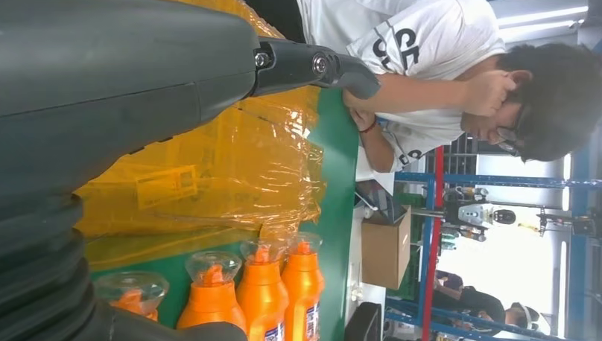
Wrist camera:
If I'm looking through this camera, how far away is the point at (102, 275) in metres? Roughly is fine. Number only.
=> 0.28
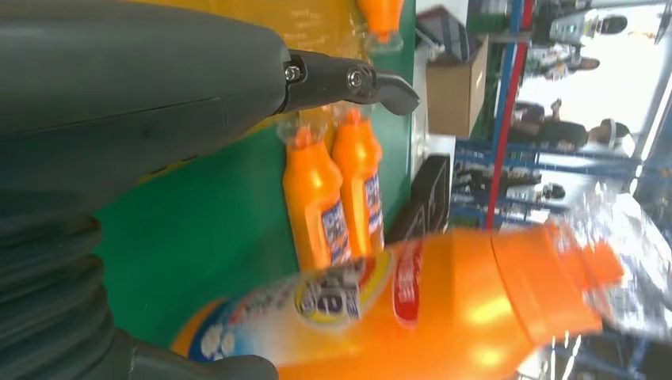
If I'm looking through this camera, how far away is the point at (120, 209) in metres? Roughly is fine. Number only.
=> 0.25
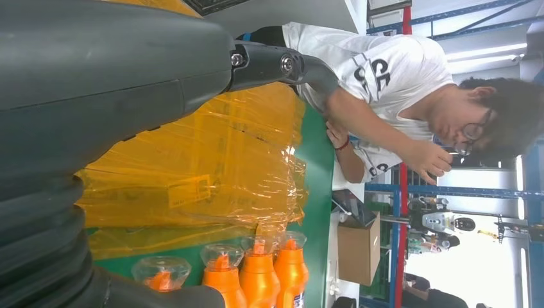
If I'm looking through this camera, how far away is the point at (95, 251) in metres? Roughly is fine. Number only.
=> 0.27
